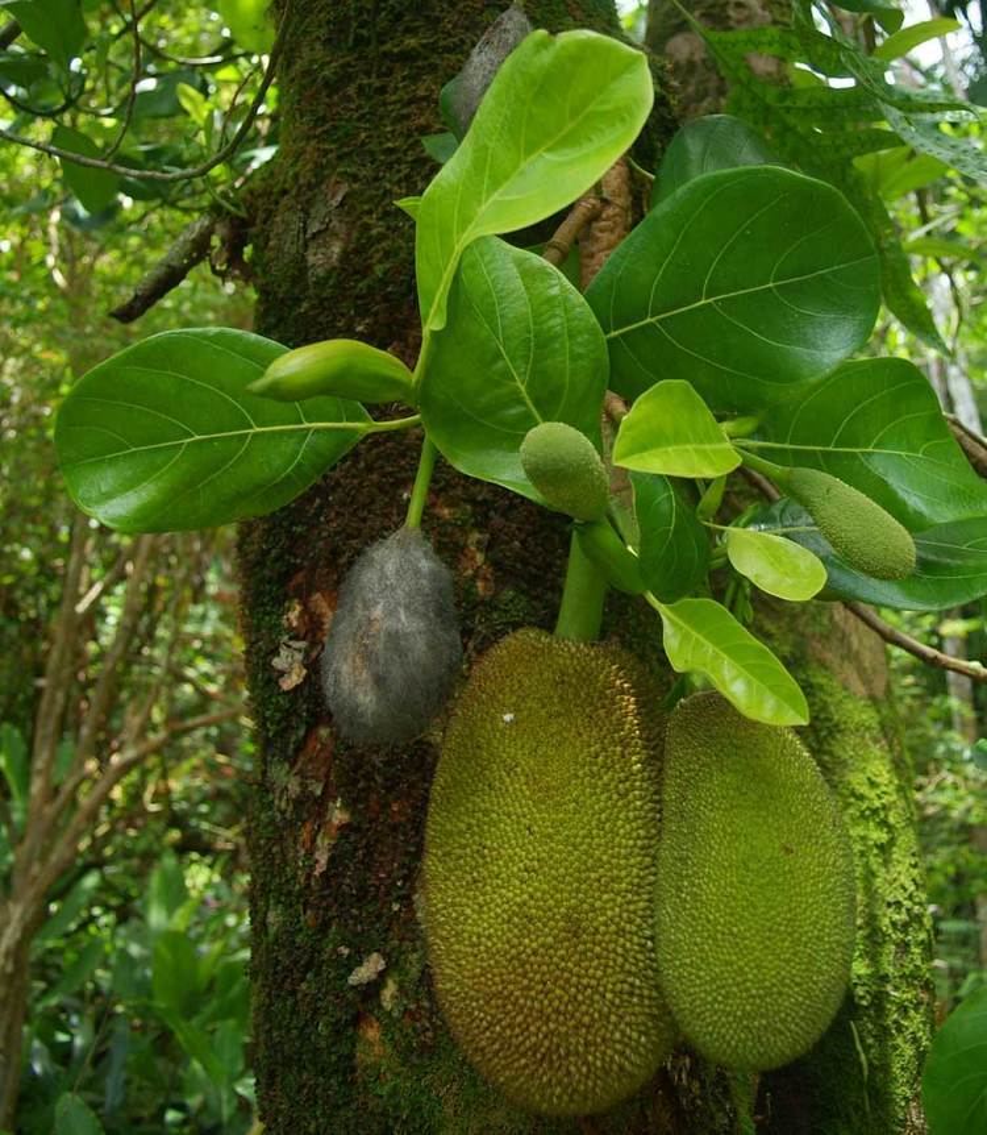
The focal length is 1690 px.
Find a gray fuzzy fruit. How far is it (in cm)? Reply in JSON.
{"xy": [391, 641], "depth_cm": 77.1}
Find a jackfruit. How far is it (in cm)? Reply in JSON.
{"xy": [549, 874], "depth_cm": 77.5}
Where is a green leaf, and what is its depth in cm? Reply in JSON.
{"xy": [195, 433], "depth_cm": 79.0}
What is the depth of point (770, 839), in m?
0.774
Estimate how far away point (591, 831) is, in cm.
78.8
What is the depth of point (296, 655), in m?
0.956
